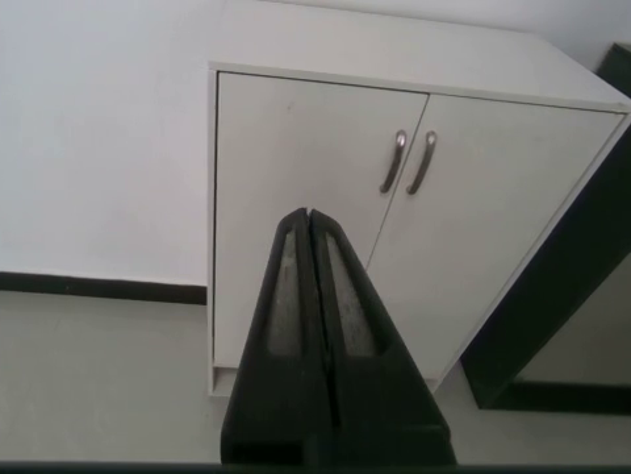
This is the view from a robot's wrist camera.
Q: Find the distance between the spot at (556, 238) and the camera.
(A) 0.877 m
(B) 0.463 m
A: A
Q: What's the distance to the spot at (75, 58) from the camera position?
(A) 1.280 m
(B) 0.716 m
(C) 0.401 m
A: B
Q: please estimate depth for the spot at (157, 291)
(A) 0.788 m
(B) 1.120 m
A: B
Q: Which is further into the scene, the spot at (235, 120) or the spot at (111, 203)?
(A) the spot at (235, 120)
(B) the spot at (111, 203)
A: B
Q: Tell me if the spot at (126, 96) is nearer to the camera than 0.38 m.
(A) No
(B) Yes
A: A
